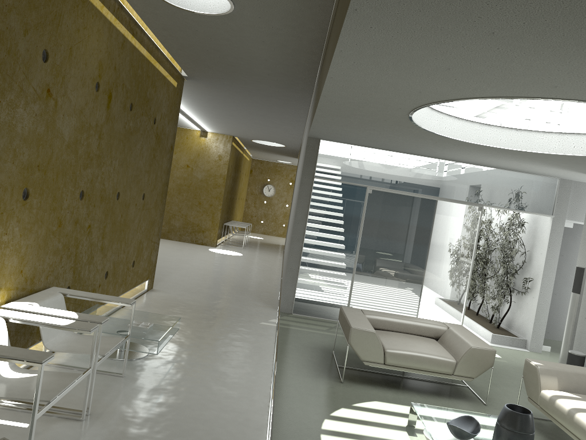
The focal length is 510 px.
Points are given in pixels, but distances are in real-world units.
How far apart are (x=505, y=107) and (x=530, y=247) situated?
4004 mm

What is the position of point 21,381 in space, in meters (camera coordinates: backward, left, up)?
(-3.09, 1.65, -0.98)

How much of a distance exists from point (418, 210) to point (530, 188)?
1754 mm

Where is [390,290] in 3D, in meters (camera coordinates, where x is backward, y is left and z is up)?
(-7.75, -1.49, -1.07)

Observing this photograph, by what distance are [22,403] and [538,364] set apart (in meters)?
4.34

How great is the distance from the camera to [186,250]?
13.1 m

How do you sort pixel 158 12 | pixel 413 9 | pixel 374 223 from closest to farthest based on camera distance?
pixel 413 9
pixel 158 12
pixel 374 223

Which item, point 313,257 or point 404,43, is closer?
point 404,43

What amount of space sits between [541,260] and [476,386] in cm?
314

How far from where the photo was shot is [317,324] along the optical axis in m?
7.35

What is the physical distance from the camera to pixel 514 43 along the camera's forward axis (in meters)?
2.64

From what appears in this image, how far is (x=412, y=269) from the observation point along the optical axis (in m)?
7.74

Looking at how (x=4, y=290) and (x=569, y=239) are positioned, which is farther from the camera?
(x=569, y=239)

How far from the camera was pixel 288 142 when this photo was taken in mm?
14179

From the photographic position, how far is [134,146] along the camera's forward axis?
19.6 feet

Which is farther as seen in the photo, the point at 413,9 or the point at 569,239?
the point at 569,239

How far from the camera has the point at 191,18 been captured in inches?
194

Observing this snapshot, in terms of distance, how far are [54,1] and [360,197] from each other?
16.7ft

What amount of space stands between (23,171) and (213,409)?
7.43 ft

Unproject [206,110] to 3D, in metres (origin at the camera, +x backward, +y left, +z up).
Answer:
(-10.78, 1.84, 2.32)

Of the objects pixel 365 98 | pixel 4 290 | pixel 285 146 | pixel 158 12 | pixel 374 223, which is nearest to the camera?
pixel 4 290

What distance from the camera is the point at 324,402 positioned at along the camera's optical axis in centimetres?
448

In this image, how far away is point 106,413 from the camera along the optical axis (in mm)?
3622
